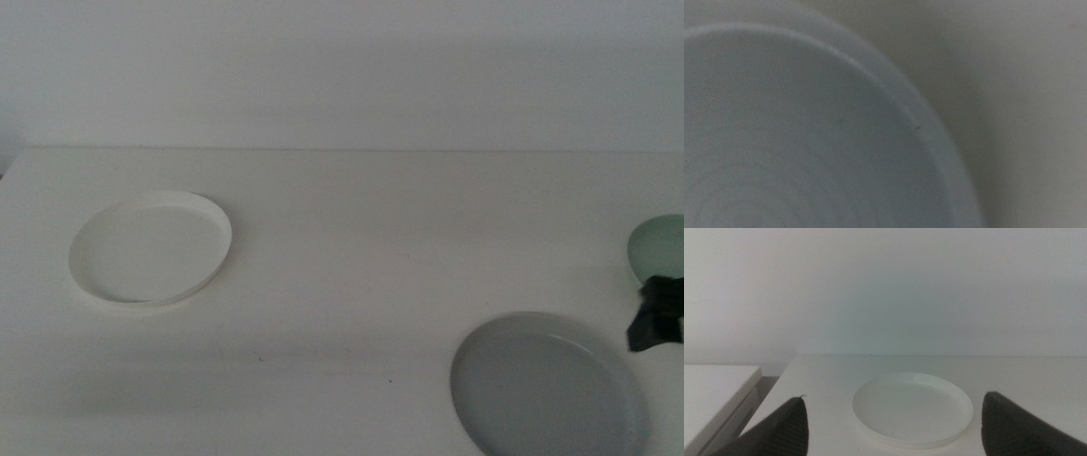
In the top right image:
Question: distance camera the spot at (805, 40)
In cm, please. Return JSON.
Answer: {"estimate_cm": 20.3}

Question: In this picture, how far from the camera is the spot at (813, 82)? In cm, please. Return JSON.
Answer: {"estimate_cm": 20.2}

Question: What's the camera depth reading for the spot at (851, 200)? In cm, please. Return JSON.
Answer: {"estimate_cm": 20.3}

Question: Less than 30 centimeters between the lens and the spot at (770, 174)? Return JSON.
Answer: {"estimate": true}

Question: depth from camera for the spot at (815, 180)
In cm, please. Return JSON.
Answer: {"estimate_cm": 20.5}

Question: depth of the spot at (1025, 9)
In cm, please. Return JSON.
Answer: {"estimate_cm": 18.4}

